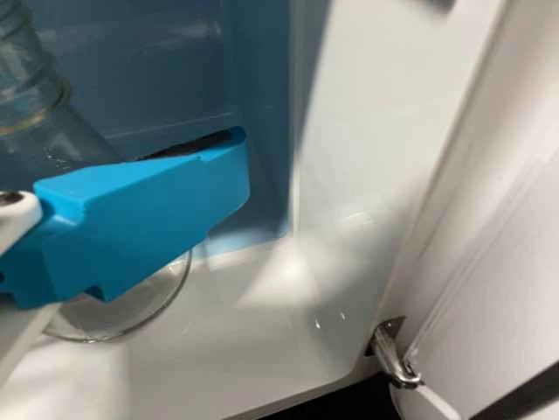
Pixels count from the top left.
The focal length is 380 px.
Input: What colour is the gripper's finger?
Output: Bright blue
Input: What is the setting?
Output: Inside a white cabinet or compartment
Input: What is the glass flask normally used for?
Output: It is normally used for holding or mixing liquids.
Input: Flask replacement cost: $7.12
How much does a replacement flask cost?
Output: A replacement flask costs $7.12.
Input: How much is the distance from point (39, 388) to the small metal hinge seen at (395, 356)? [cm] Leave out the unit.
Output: 16.1
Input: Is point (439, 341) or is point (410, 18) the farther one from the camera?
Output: point (439, 341)
